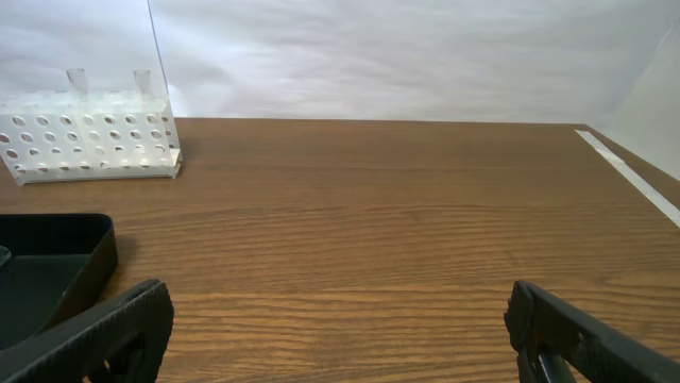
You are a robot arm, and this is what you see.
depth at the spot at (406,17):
0.541 metres
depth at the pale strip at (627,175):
0.521 metres
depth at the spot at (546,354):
0.080 metres
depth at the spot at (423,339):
0.273 metres
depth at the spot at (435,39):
0.564 metres
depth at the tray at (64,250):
0.314 metres
